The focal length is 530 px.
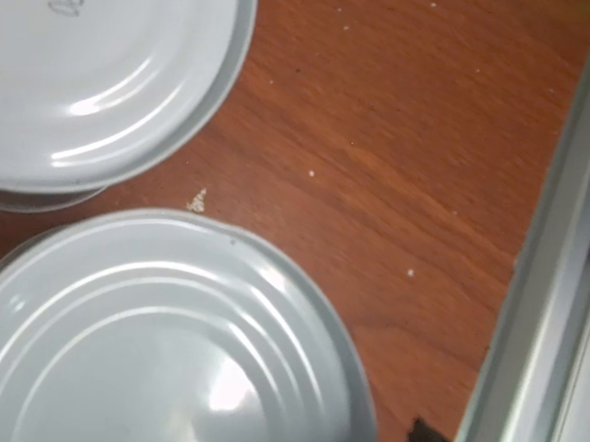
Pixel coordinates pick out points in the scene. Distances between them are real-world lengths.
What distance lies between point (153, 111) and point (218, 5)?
0.074 ft

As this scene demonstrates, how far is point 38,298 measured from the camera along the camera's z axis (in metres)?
0.073

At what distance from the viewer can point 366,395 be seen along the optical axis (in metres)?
0.101

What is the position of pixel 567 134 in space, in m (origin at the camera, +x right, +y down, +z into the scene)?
(0.093, -0.032, 0.228)

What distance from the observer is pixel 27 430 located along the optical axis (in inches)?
2.85

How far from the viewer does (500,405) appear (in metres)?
0.205

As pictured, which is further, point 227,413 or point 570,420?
point 570,420

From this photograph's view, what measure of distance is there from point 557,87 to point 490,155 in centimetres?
4.2

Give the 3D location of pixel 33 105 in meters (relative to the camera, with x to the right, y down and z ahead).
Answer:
(-0.041, -0.017, 0.076)

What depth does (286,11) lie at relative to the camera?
0.171 meters

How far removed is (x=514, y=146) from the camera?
214mm

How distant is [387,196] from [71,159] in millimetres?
124

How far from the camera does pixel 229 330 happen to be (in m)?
0.088

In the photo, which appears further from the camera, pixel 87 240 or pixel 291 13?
pixel 291 13

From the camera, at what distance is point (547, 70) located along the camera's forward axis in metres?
0.224

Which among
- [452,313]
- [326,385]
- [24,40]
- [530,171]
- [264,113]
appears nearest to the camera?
[24,40]

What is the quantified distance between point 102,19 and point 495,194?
160mm

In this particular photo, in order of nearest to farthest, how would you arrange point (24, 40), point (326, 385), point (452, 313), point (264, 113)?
point (24, 40) < point (326, 385) < point (264, 113) < point (452, 313)

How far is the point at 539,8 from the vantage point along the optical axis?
22.5 cm

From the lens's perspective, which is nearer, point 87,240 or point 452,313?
point 87,240

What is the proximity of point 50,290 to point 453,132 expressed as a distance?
0.519 feet

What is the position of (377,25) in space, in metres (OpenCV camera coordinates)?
(0.026, -0.062, 0.188)

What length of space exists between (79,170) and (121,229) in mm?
11
